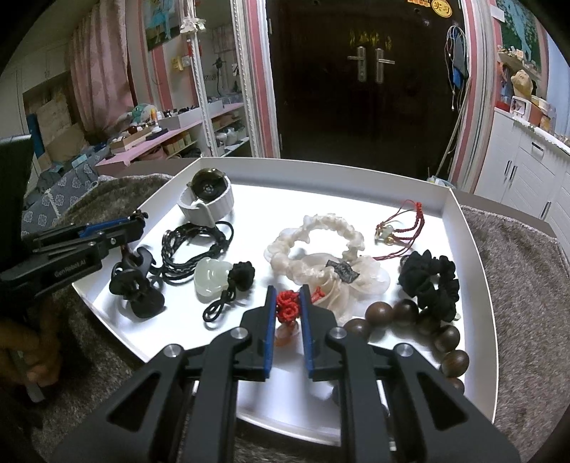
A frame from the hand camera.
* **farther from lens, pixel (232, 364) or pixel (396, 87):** pixel (396, 87)
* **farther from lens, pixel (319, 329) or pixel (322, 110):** pixel (322, 110)
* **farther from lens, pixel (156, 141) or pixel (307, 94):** pixel (307, 94)
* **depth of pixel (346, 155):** 63.1 inches
